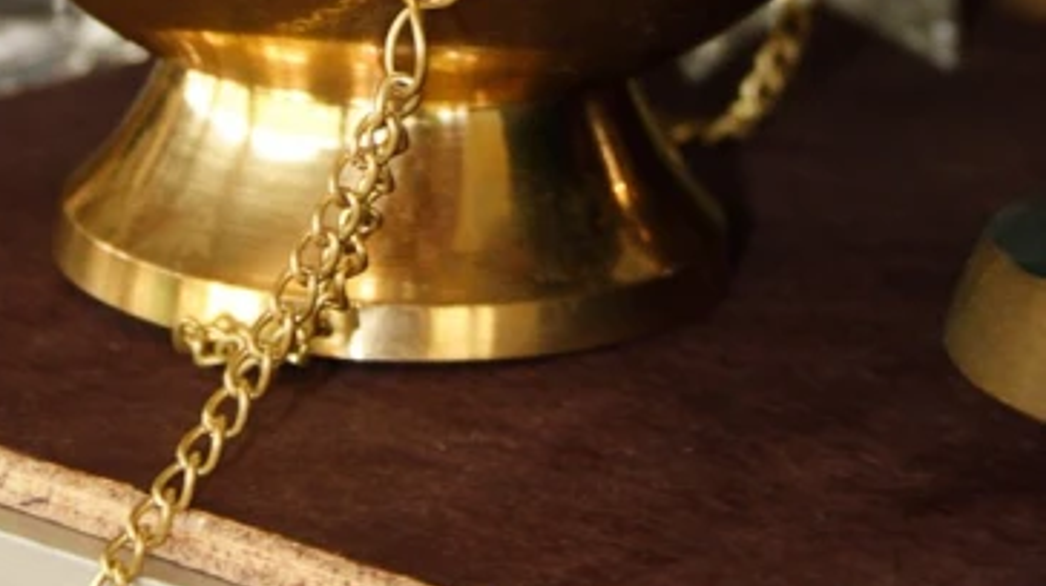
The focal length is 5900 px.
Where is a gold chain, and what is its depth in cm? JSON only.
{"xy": [765, 67], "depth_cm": 67.8}
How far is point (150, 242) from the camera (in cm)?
61.8
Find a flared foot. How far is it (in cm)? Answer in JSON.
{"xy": [443, 236], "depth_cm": 60.7}
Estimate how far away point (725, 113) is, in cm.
68.4
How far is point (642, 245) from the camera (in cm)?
61.6
